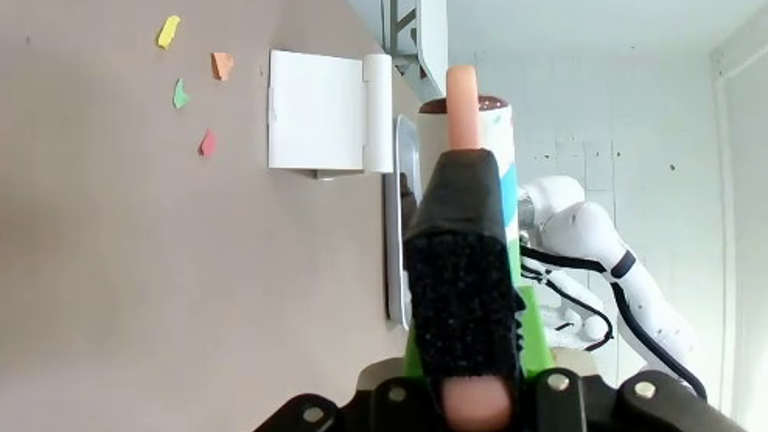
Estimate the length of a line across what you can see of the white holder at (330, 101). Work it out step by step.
Physical span ≈ 10.9 cm
Opposite edges: (269, 113), (392, 113)
Span in the image = 392 - 269 = 123 px
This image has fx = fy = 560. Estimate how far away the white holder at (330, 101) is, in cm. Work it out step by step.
Distance = focal length * physical span / span in the image = 560 * 10.9 / 123 = 49.6 cm
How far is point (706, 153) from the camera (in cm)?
388.1
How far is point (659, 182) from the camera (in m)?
3.952
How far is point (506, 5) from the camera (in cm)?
356.3
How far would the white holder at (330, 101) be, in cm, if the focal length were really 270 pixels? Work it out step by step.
Distance = focal length * physical span / span in the image = 270 * 10.9 / 123 = 23.9 cm
